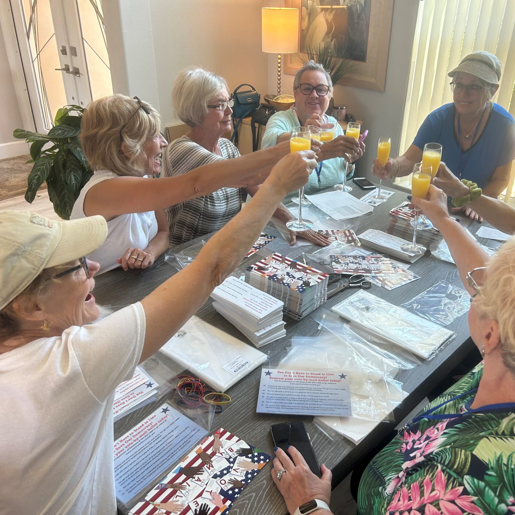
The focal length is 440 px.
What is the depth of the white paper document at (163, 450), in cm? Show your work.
Opposite edges: (116, 496), (200, 426)
Real size ≈ 27.2 cm
Size in the image = sqrt((200 - 116)^2 + (496 - 426)^2) = 109 px
Distance = focal length * real size / size in the image = 440 * 27.2 / 109 = 109.8 cm
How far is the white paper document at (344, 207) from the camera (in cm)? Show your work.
Opposite edges: (306, 196), (373, 208)
Real size ≈ 38.0 cm
Size in the image = sqrt((373 - 306)^2 + (208 - 196)^2) = 68 px
Distance = focal length * real size / size in the image = 440 * 38.0 / 68 = 245.9 cm
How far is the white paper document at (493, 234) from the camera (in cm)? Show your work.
Opposite edges: (477, 230), (509, 238)
Real size ≈ 16.9 cm
Size in the image = sqrt((509 - 477)^2 + (238 - 230)^2) = 33 px
Distance = focal length * real size / size in the image = 440 * 16.9 / 33 = 225.3 cm
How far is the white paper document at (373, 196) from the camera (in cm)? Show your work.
Opposite edges: (359, 200), (394, 192)
Real size ≈ 21.4 cm
Size in the image = sqrt((394 - 359)^2 + (200 - 192)^2) = 36 px
Distance = focal length * real size / size in the image = 440 * 21.4 / 36 = 261.6 cm
